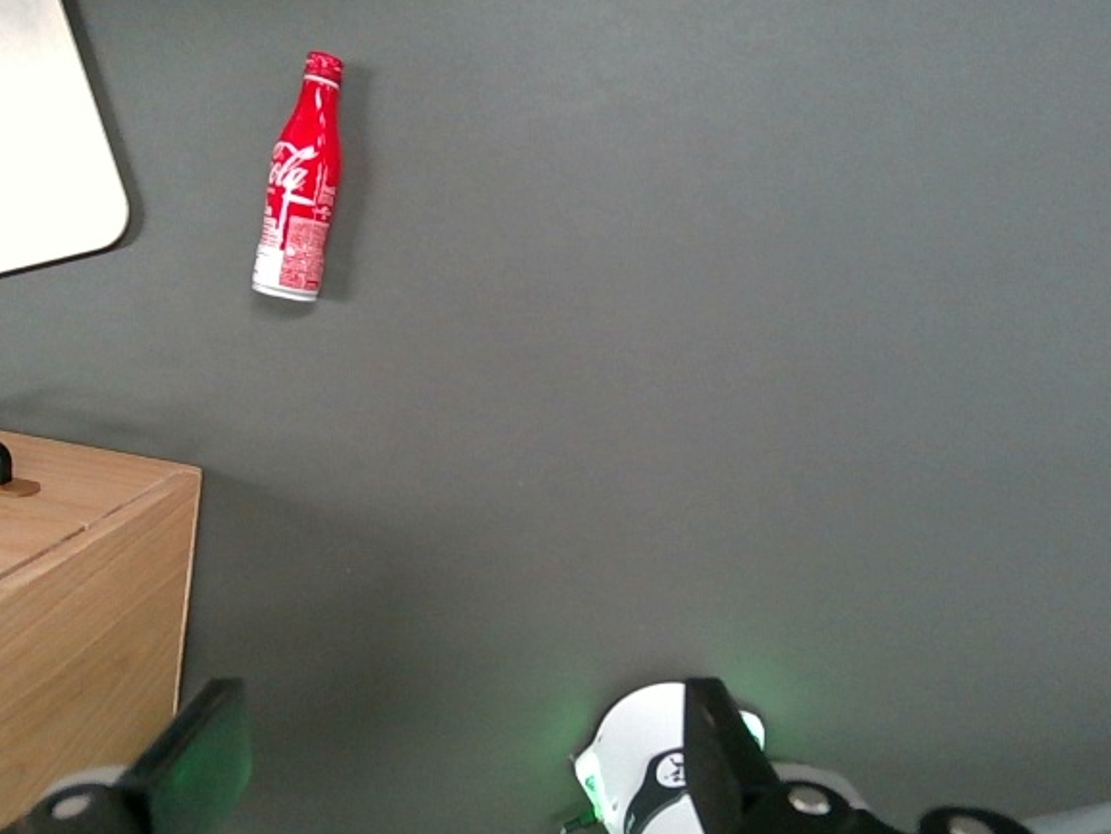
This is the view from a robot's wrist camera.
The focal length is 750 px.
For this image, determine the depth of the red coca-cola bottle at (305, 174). roughly 570 mm
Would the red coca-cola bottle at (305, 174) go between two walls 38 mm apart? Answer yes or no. no
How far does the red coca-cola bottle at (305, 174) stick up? roughly 43 mm
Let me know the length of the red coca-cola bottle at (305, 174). roughly 188 mm
